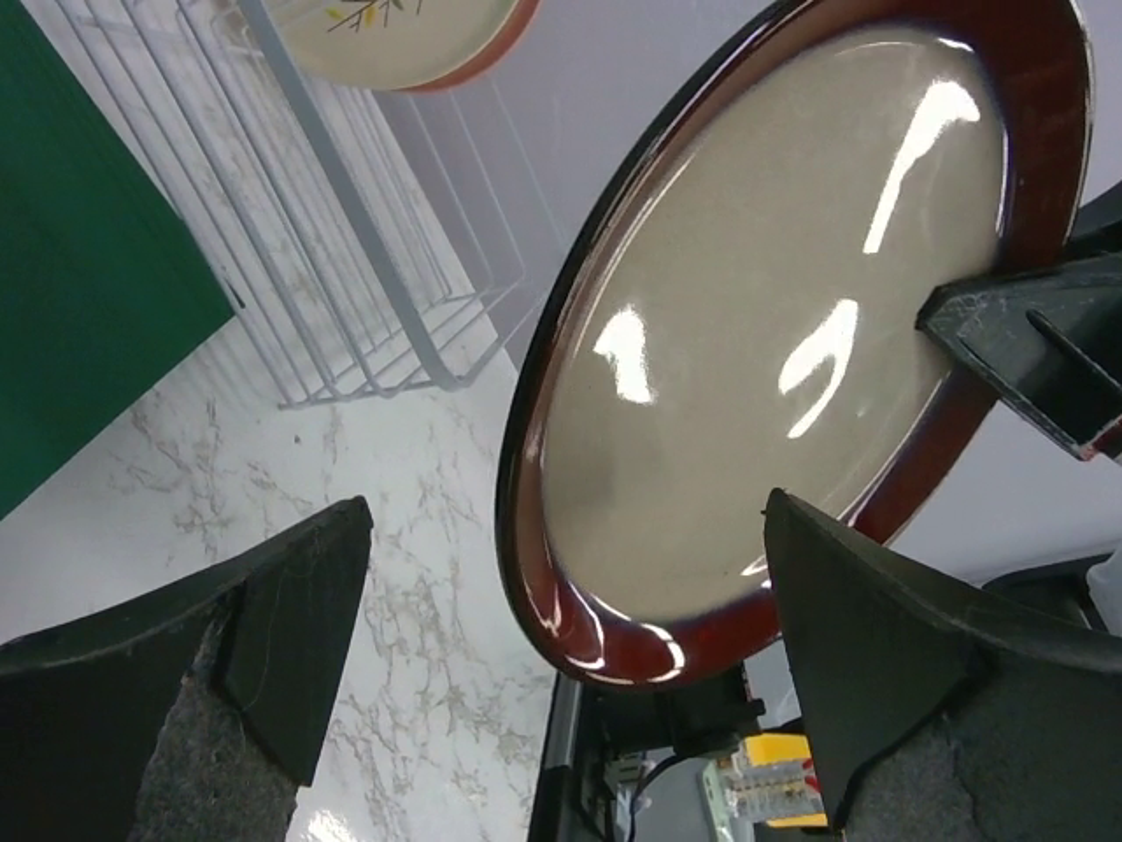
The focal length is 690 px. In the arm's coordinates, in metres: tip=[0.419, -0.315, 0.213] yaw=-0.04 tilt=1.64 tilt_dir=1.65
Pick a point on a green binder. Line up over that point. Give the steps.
Green binder: at (111, 293)
Where the gripper would land: (539, 518)
Gap right in the image ≈ -0.060 m
Gap up in the image ≈ 0.131 m
Image right, in the arm's axes = (cos(yaw), sin(yaw)) = (cos(-0.04), sin(-0.04)) = (0.999, -0.040)
Image up, in the arm's axes = (-sin(yaw), cos(yaw)) = (0.040, 0.999)
Move = gap right × image right + gap up × image up = -0.060 × (0.999, -0.040) + 0.131 × (0.040, 0.999) = (-0.055, 0.133) m
Target = tip + move = (0.419, -0.315) + (-0.055, 0.133) = (0.364, -0.182) m
Length of the move = √((-0.055)² + 0.133²) = 0.144 m
Lined up to begin with (within 0.02 m)? 0.144 ≥ 0.02, so no
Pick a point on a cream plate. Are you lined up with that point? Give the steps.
Cream plate: at (749, 358)
Where the gripper would land: (539, 518)
Gap right in the image ≈ 0.023 m
Gap up in the image ≈ 0.052 m
Image right, in the arm's axes = (cos(yaw), sin(yaw)) = (cos(-0.04), sin(-0.04)) = (0.999, -0.040)
Image up, in the arm's axes = (-sin(yaw), cos(yaw)) = (0.040, 0.999)
Move = gap right × image right + gap up × image up = 0.023 × (0.999, -0.040) + 0.052 × (0.040, 0.999) = (0.025, 0.051) m
Target = tip + move = (0.419, -0.315) + (0.025, 0.051) = (0.444, -0.264) m
Length of the move = √(0.025² + 0.051²) = 0.057 m
Lined up (within 0.02 m)? 0.057 ≥ 0.02, so no
